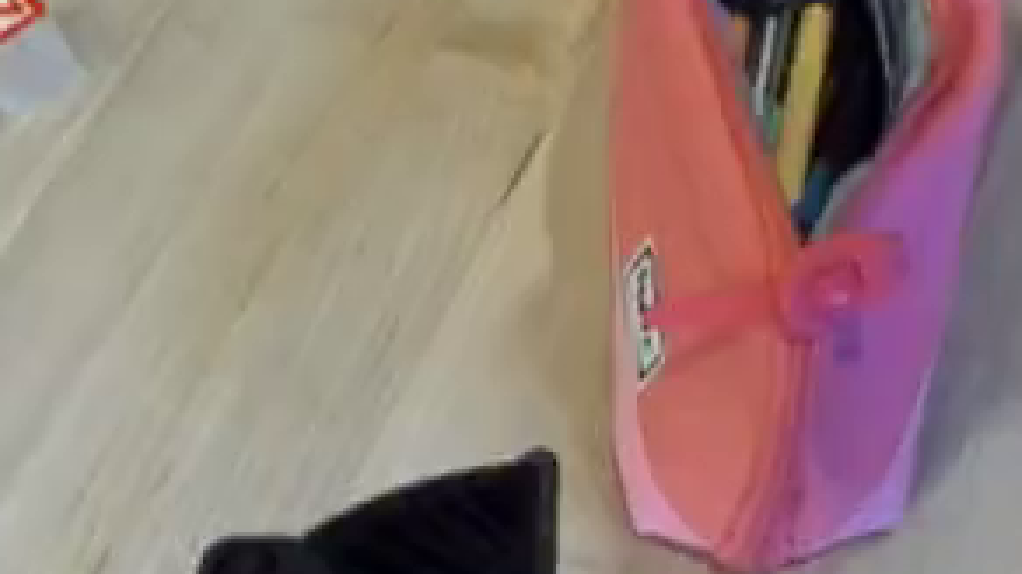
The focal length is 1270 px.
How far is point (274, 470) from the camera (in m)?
0.371
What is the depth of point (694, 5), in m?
0.306
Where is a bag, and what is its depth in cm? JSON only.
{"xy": [782, 295], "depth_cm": 28.2}
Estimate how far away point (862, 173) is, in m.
0.305
